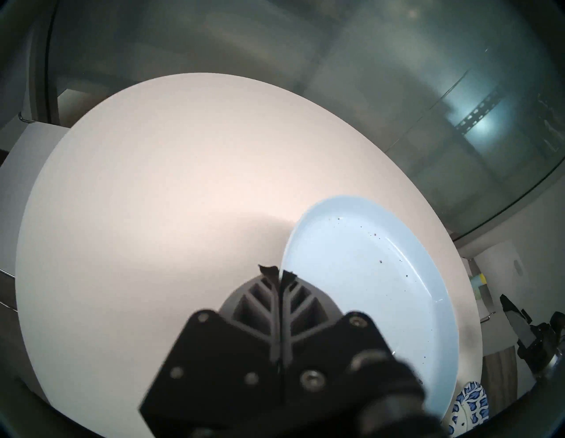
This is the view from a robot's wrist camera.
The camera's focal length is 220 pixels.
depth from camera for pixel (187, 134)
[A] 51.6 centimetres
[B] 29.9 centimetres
[B]
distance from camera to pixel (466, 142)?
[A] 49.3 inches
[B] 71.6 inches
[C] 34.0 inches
[C]
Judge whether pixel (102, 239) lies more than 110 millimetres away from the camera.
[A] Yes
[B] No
[A]
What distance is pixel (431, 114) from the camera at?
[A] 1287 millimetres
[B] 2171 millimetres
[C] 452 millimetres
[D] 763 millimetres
[D]
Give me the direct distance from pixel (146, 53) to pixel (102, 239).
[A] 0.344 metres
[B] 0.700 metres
[B]
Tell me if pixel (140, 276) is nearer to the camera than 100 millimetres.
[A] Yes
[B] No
[B]
